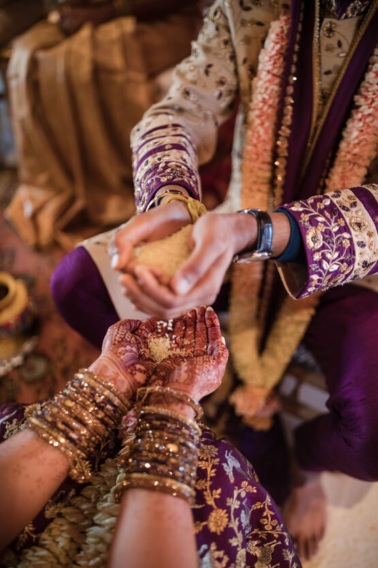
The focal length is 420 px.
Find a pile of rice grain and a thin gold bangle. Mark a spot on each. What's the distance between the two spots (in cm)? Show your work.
Pile of rice grain: at (166, 251), depth ≈ 47.5 cm
Thin gold bangle: at (173, 393), depth ≈ 48.1 cm
Difference in the image plane ≈ 16.1 cm
Depth difference = 48.1 − 47.5 = 0.6 cm
Distance = √(difference in the image plane² + depth difference²) = √(16.1² + 0.6²) = 16.1 cm
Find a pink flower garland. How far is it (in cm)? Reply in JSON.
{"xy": [264, 115], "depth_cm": 70.2}
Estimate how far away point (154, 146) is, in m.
0.684
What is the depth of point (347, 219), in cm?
59.1
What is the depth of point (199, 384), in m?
0.500
